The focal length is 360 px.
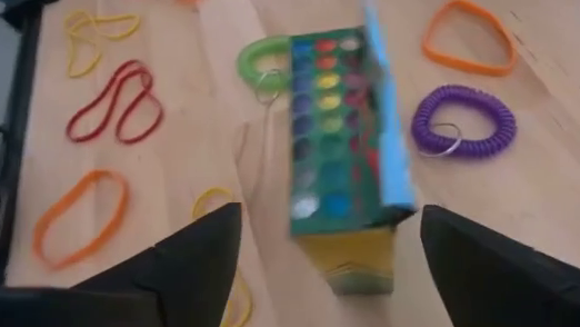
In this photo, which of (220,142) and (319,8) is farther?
(319,8)

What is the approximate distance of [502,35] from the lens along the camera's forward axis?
0.223 meters

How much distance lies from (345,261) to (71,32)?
341mm

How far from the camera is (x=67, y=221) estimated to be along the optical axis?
228 mm

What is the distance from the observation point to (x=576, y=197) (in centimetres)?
16.7

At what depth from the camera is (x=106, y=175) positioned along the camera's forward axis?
0.780ft

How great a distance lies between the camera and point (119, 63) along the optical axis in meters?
0.293

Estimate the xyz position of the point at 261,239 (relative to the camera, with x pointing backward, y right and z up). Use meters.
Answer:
(-0.194, -0.015, -0.040)

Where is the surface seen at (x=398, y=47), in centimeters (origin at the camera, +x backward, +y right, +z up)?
(-23.7, 7.3, 7.8)

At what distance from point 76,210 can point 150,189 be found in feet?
0.165

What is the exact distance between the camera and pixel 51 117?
279 millimetres

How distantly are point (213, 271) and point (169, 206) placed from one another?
14.4 centimetres

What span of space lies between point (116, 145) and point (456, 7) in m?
0.255

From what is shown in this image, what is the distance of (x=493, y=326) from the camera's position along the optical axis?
71 millimetres

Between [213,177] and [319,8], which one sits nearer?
[213,177]

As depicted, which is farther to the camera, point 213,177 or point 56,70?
point 56,70

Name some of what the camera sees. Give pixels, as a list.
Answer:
- orange band (467,37)

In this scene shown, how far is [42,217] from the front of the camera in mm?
232
